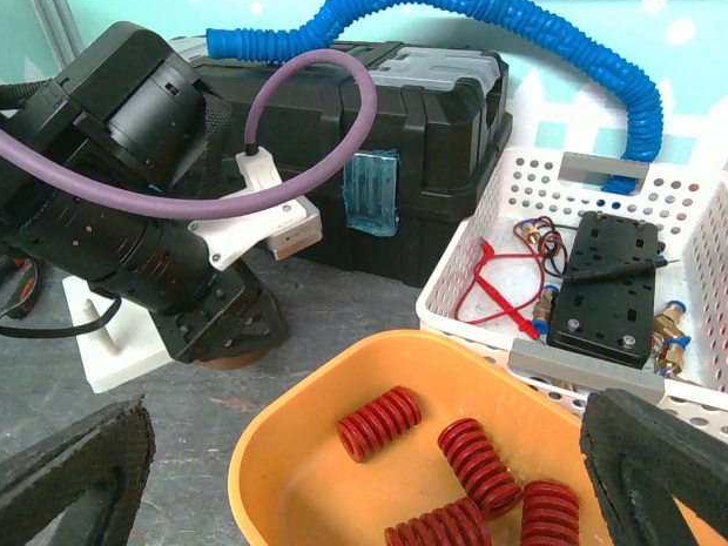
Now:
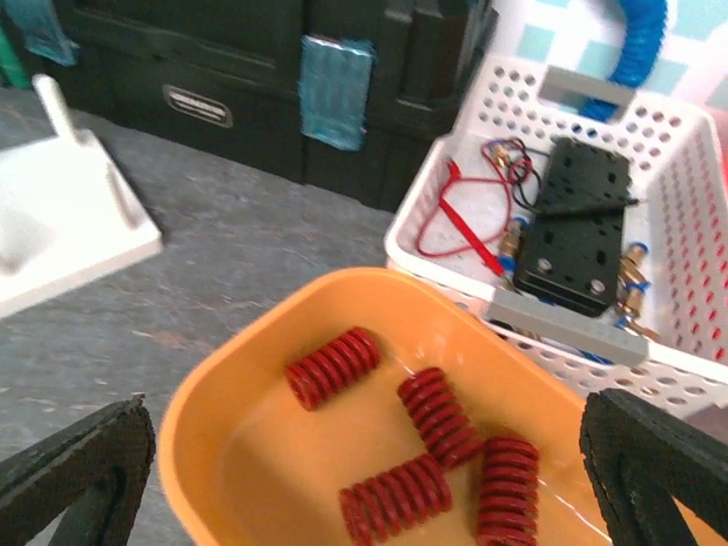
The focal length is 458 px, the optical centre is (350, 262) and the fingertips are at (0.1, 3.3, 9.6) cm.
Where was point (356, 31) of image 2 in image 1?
[383, 142]
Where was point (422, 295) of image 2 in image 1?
[452, 351]
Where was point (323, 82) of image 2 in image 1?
[360, 184]
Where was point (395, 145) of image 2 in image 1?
[426, 229]
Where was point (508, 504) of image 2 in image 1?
[547, 542]
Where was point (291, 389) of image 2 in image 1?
[342, 443]
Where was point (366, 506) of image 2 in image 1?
[410, 544]
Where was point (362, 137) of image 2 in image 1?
[396, 225]
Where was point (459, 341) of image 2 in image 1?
[490, 391]
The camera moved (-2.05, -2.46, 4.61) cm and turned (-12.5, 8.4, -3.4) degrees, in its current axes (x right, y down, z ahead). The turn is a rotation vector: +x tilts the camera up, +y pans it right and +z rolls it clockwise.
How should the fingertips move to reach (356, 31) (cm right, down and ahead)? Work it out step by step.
In image 1: (383, 142)
Lens distortion: small
Corrected for the turn = (383, 142) rotated by (12.5, -8.4, 3.4) degrees = (326, 27)
Disparity in x = 326 - 356 = -30 px
Pixels from centre = 326 - 350 = -24 px
Depth = (focal length · move right - pixels from centre · move ahead) / disparity = (458 · (-2.05) - (-24) · 4.61) / (-30) = (-938.9 - (-110.64)) / (-30) = -828.26 / (-30) = 27.6 cm
Right of the camera ≈ 0.4 cm
Down from the camera ≈ -14.1 cm
Offset = (right, down, depth) - fingertips = (0.4, -14.1, 27.6) - (0.1, 3.3, 9.6) = (0.3, -17.4, 18.0) cm
Between the fingers? no
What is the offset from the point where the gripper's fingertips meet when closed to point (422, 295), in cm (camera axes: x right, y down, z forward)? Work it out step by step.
In image 1: (452, 351)
Lens distortion: small
Corrected for the turn = (452, 351) rotated by (12.5, -8.4, 3.4) degrees = (380, 253)
Disparity in x = 380 - 422 = -42 px
Pixels from centre = 380 - 350 = 30 px
Depth = (focal length · move right - pixels from centre · move ahead) / disparity = (458 · (-2.05) - 30 · 4.61) / (-42) = (-938.9 - 138.3) / (-42) = -1077.2 / (-42) = 25.6 cm
Right of the camera = (x - centre x) · depth / focal length = (422 - 350) · 25.6 / 458 = 4.0 cm
Down from the camera = (y - centre y) · depth / focal length = (295 - 262) · 25.6 / 458 = 1.8 cm
Offset = (right, down, depth) - fingertips = (4.0, 1.8, 25.6) - (0.1, 3.3, 9.6) = (3.9, -1.5, 16.0) cm
Between the fingers? no
